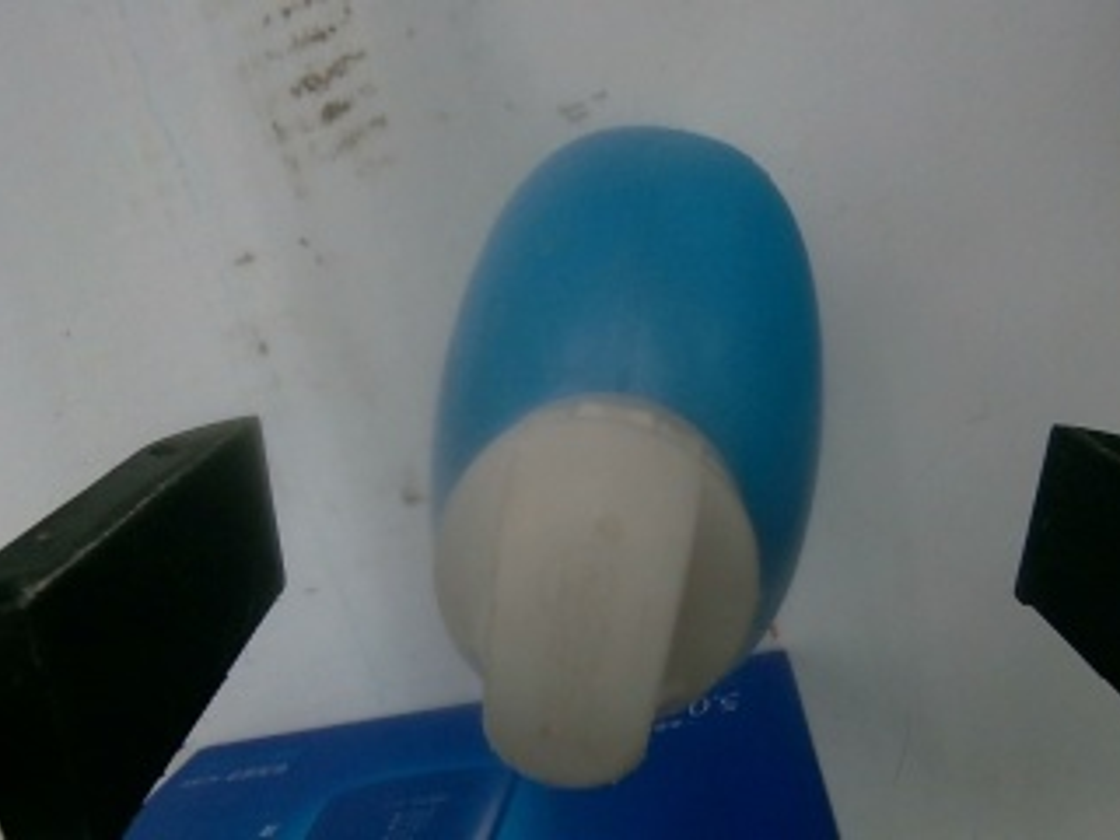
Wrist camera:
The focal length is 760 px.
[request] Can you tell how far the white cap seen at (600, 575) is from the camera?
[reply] ~6.7cm
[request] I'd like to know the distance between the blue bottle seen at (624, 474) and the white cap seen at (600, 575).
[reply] ~0.9cm
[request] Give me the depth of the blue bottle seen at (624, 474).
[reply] ~7.0cm
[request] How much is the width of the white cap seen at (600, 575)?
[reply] ~3.1cm
